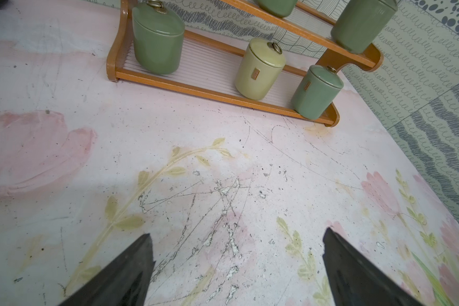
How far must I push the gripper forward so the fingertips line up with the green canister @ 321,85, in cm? Looks like 30.4 cm.
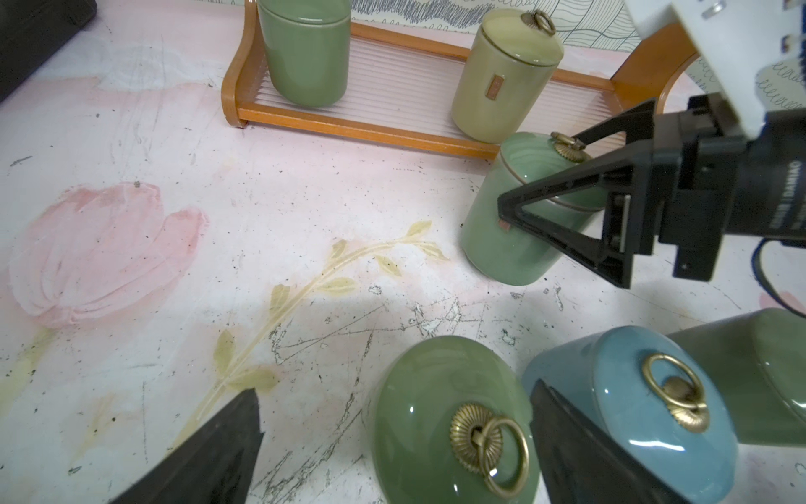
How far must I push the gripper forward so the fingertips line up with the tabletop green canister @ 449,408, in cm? Looks like 1.2 cm.
